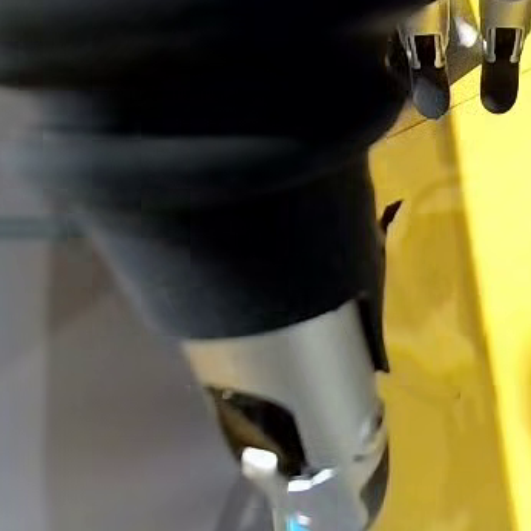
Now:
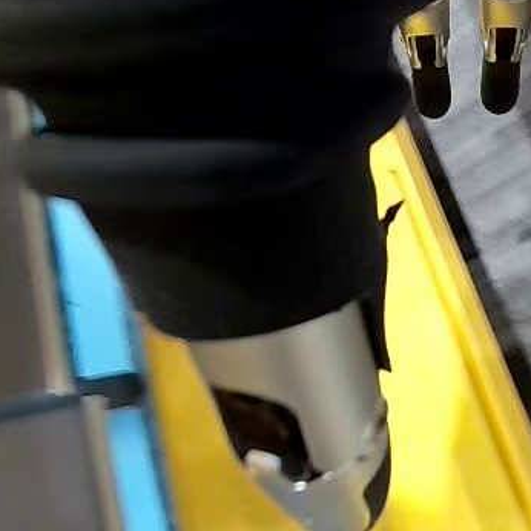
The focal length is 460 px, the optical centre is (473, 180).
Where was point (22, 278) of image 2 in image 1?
hidden
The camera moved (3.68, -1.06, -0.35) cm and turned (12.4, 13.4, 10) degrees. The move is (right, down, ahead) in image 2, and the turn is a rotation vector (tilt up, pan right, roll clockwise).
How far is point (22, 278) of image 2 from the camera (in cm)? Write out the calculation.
Same point in image 1: hidden, so can't triangulate
Depth by eye ≈ 68.9 cm
